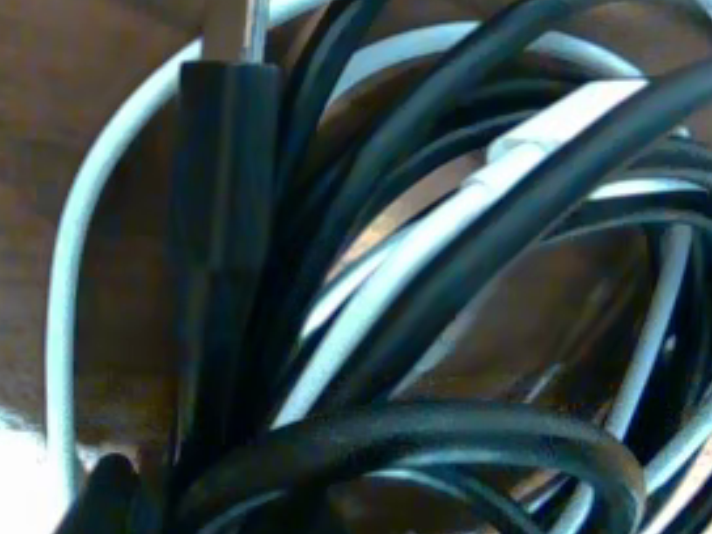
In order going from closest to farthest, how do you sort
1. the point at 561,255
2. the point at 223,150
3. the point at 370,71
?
the point at 223,150
the point at 370,71
the point at 561,255

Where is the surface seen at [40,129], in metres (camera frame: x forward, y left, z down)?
(0.078, 0.031, -0.013)

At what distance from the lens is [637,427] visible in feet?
0.479

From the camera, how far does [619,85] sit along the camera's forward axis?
0.106m

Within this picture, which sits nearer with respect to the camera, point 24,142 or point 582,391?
point 24,142

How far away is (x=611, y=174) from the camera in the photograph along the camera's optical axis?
0.287ft

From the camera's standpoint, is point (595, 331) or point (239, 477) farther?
point (595, 331)

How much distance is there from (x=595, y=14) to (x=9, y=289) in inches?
3.10

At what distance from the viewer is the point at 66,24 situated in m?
0.075

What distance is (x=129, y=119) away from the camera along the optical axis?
8.1 cm

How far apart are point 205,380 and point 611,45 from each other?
0.070 meters

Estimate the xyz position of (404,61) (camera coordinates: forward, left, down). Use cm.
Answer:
(9.6, -0.5, -2.3)

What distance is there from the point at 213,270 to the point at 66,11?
28 mm

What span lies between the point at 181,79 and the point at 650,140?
46 mm

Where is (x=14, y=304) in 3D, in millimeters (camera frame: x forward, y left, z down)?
(86, 36, 4)

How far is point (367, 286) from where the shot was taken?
0.091m

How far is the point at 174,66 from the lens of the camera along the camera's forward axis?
0.081 metres

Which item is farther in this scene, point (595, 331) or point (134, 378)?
point (595, 331)

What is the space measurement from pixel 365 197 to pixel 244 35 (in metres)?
0.022

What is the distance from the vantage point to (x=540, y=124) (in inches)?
3.84

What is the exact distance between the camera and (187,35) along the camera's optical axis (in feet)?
0.270

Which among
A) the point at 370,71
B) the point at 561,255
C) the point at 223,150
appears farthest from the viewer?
the point at 561,255

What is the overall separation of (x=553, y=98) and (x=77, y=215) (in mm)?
58
